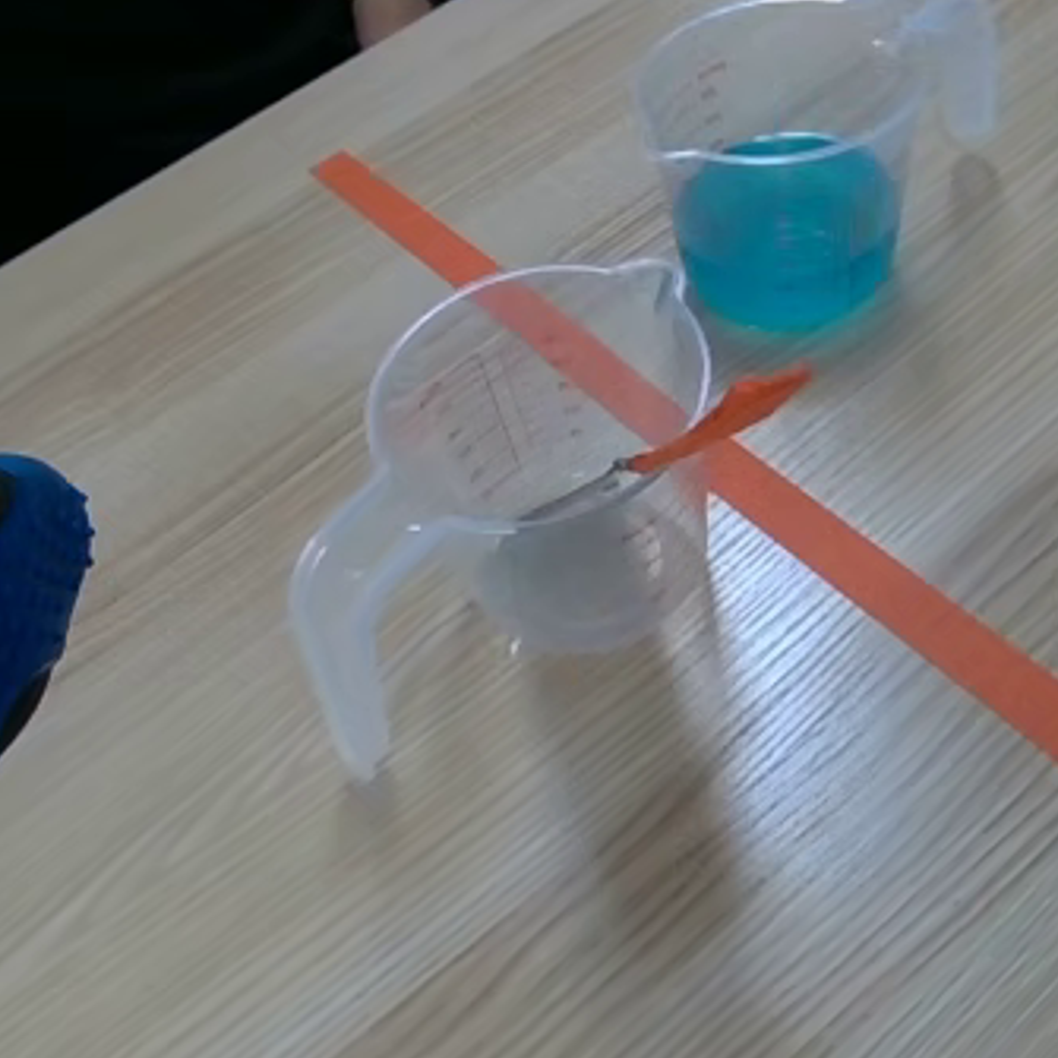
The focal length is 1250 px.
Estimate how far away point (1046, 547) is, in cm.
36.6
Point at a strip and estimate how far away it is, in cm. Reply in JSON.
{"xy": [1056, 718], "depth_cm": 33.4}
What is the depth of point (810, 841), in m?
0.327
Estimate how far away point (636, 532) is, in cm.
32.5
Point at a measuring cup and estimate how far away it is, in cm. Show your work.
Location: (481, 431)
Endpoints: (414, 326), (582, 651)
Apparent size = sqrt((582 - 414)^2 + (651 - 326)^2) = 366 px
Physical size: about 11.0 cm
Distance = focal length * physical size / apparent size = 1250 * 11.0 / 366 = 37.6 cm
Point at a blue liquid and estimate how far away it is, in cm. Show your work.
Location: (791, 244)
Endpoints: (683, 253), (894, 234)
Apparent size = sqrt((894 - 683)^2 + (253 - 234)^2) = 212 px
Physical size: about 7.0 cm
Distance = focal length * physical size / apparent size = 1250 * 7.0 / 212 = 41.3 cm
